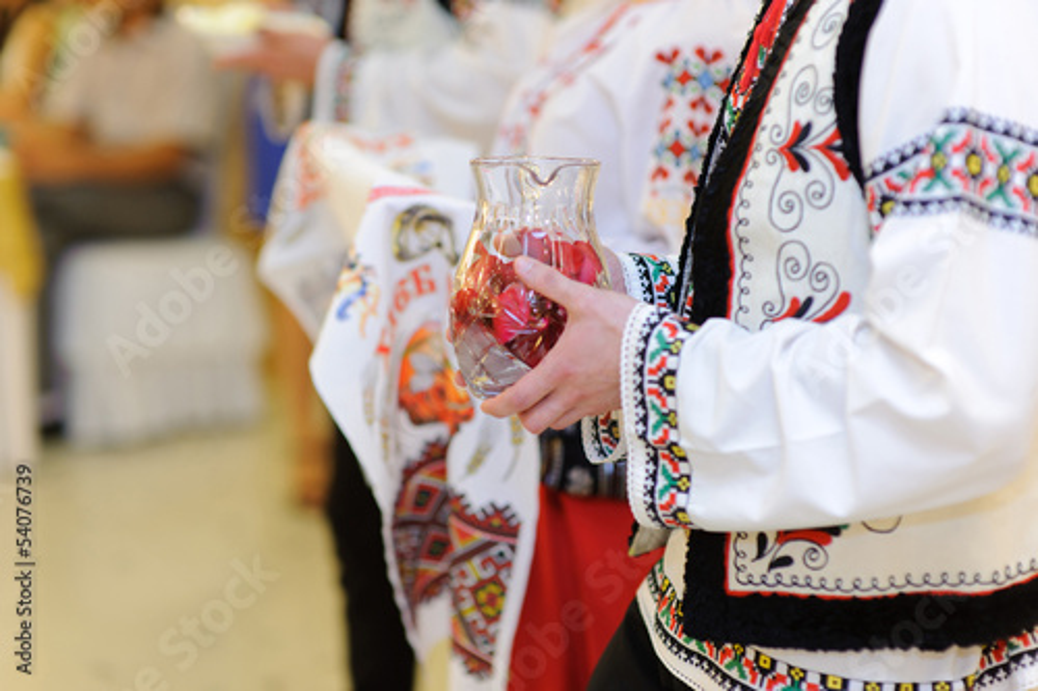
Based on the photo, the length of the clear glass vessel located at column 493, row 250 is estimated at 18 cm.
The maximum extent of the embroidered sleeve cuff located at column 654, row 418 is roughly 15 cm.
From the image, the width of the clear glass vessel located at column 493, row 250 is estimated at 11 cm.
